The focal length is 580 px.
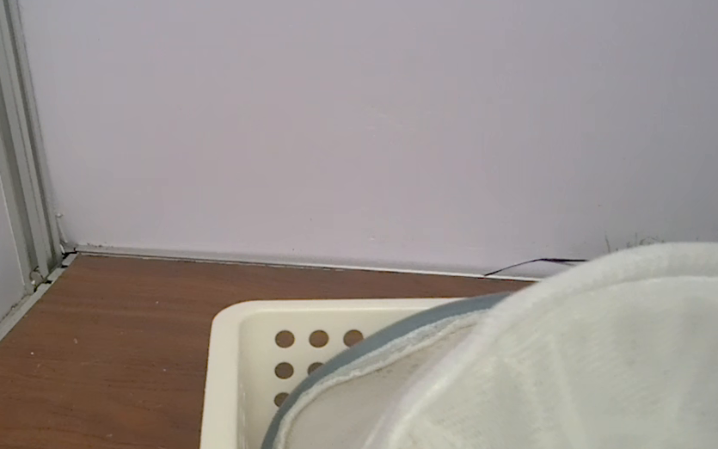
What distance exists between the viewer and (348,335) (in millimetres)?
254

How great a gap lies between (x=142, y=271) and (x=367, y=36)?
0.782 ft

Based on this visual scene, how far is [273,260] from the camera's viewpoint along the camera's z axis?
531 millimetres

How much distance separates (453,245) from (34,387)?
353 millimetres

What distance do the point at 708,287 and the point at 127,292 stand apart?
14.61 inches

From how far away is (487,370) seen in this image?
0.131m

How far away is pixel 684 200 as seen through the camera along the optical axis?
519mm

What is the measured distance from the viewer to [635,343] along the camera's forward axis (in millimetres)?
140

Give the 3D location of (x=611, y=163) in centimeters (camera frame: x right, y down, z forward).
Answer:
(17.4, -3.5, 50.8)

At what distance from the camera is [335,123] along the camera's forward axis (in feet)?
1.626

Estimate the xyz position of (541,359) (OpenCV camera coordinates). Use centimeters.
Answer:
(3.6, 2.8, 13.5)

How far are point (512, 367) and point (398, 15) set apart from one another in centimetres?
37.6

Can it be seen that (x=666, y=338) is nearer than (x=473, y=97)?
Yes

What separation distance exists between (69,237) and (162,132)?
142 millimetres

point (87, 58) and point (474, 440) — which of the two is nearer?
point (474, 440)

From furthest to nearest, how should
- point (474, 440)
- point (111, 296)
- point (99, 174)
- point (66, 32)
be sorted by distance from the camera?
1. point (99, 174)
2. point (66, 32)
3. point (111, 296)
4. point (474, 440)

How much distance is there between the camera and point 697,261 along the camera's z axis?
14.2cm

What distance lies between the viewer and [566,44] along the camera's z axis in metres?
0.480

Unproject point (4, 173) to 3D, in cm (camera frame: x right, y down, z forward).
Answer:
(-29.4, -4.4, 43.9)

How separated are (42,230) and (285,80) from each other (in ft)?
0.808

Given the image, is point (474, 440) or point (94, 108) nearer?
point (474, 440)

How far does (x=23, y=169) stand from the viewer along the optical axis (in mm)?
463

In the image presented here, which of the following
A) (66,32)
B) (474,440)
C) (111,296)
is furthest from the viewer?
(66,32)
